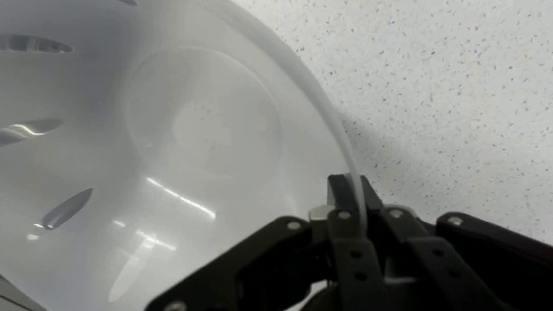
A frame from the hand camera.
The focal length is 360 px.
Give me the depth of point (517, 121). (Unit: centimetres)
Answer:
That's 30.1 centimetres.
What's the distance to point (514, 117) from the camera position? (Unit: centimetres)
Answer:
30.0 centimetres from the camera.
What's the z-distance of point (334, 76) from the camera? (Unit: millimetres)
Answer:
About 307 millimetres.
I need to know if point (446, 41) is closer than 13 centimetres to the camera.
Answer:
Nope
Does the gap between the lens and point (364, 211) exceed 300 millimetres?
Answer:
Nope
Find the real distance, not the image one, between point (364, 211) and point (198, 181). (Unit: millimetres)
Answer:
Close to 149 millimetres.
